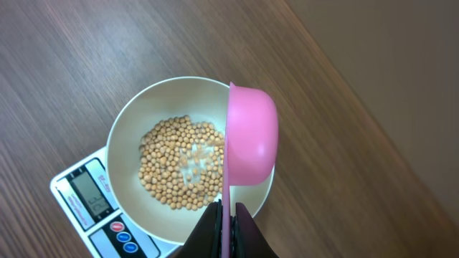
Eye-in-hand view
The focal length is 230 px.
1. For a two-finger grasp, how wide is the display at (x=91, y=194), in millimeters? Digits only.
20
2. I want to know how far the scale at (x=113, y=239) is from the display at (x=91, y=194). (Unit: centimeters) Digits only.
5.8
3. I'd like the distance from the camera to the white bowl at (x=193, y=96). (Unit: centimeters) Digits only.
27.4
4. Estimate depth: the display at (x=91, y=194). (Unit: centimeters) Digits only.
27.1
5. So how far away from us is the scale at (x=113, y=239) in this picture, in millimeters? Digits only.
267
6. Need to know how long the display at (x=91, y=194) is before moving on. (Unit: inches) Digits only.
2.0
